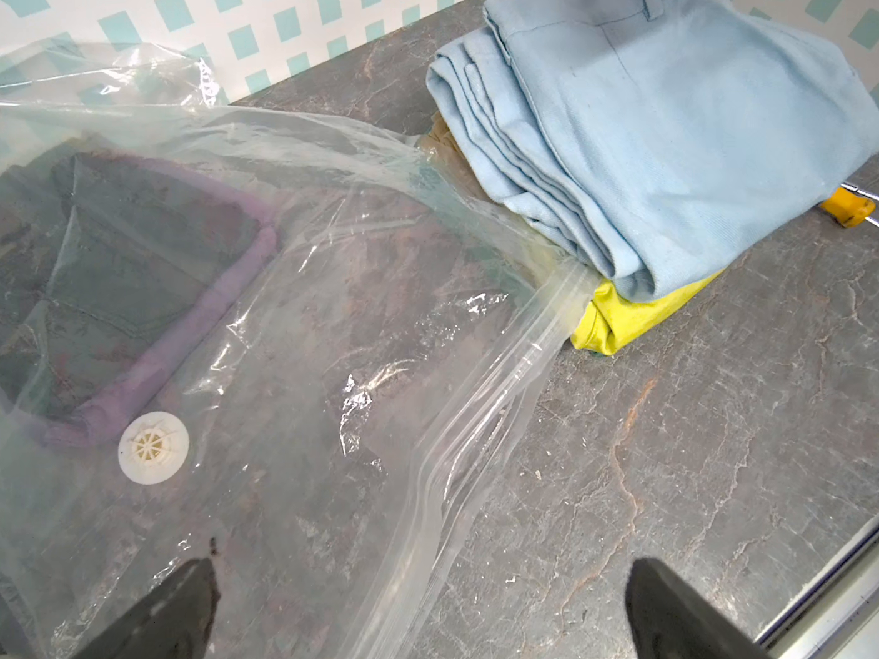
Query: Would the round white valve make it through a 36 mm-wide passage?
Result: No
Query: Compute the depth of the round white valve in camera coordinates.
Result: It's about 348 mm away.
